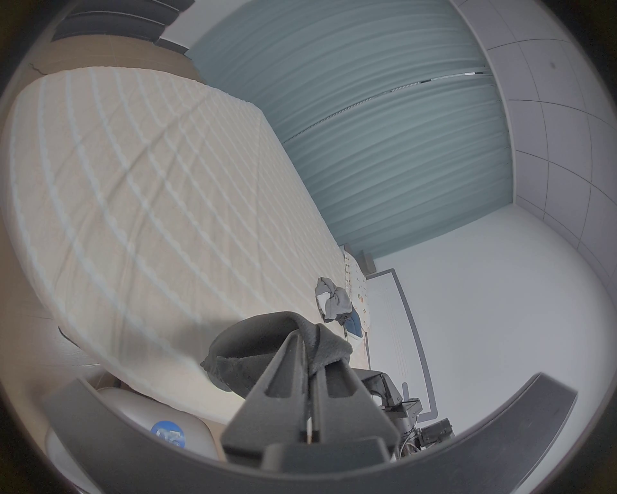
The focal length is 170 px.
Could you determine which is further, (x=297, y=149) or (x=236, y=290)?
(x=297, y=149)

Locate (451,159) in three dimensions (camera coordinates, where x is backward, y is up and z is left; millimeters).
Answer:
(-1265, 903, -1491)

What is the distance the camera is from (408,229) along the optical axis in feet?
5.872

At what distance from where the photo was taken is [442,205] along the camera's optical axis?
1.556 meters

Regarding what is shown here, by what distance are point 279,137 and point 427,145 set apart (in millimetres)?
1458

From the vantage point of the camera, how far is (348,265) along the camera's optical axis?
155.3cm

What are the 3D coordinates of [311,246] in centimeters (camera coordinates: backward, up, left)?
(-94.7, -0.3, -2.1)

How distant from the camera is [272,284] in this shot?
1.652 ft

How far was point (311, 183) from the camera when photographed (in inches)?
64.28

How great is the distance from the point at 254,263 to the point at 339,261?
1053mm

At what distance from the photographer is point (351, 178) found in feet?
5.133

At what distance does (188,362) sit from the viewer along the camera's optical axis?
20.6 centimetres

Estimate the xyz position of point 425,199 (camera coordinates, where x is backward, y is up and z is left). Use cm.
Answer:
(-156.0, 51.1, -130.0)

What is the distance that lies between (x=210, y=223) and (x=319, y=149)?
1.420 metres

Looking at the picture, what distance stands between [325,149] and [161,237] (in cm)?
155.2

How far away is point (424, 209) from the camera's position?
1.620 metres

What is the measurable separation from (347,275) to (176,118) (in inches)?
57.96

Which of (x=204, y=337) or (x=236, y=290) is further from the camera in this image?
(x=236, y=290)

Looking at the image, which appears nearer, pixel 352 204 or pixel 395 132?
pixel 395 132

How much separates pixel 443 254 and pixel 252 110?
2.223 m

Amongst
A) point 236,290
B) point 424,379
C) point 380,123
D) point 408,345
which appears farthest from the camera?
point 380,123

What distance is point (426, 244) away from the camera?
1.772m

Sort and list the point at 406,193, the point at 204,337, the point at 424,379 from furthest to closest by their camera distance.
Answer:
the point at 406,193
the point at 424,379
the point at 204,337
